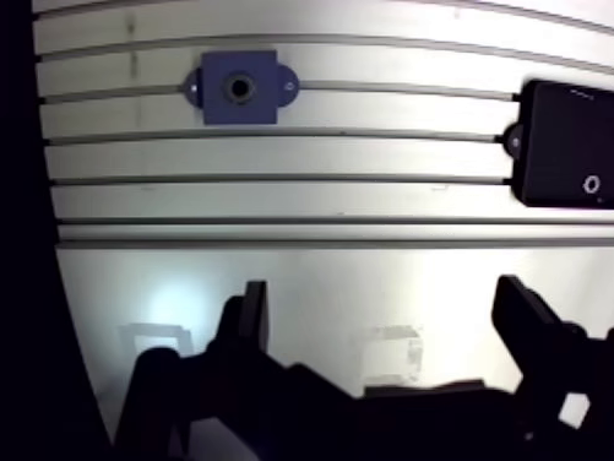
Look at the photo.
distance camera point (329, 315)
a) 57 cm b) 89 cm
a
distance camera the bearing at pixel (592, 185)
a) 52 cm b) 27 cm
a
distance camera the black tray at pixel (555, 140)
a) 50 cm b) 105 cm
a
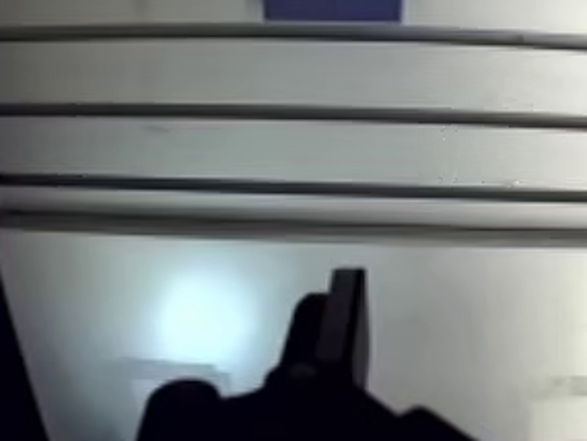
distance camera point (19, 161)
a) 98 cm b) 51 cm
b
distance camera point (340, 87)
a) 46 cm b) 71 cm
a
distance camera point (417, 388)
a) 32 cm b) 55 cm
b
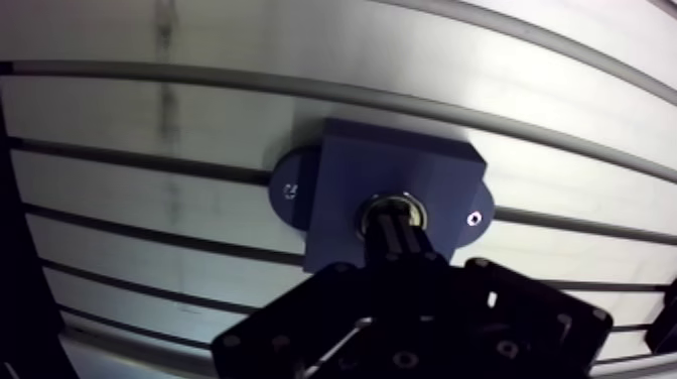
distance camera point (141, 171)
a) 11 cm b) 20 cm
b
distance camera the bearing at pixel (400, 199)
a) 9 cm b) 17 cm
b
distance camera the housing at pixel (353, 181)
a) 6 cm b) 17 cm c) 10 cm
b
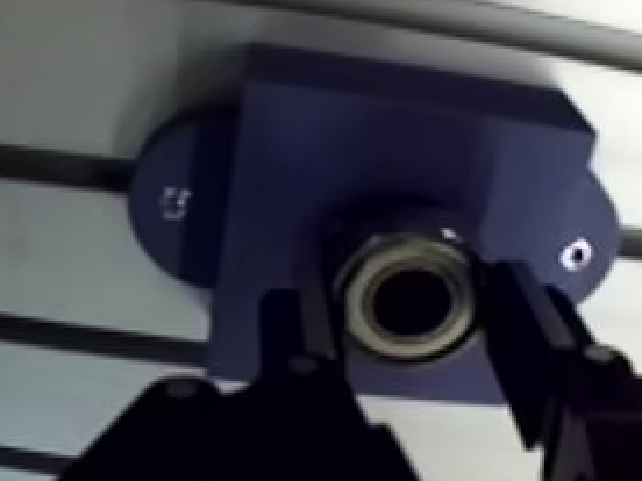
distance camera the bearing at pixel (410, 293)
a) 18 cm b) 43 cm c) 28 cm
a
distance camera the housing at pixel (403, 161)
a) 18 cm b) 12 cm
a
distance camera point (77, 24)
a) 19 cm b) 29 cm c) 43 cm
a
